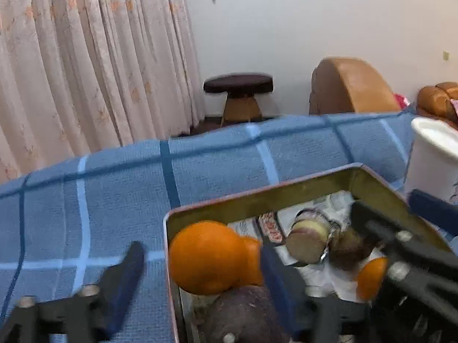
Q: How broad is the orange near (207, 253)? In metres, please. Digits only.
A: 0.047
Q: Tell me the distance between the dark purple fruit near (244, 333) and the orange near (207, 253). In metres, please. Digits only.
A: 0.049
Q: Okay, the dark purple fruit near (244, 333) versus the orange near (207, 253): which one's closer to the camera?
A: dark purple fruit
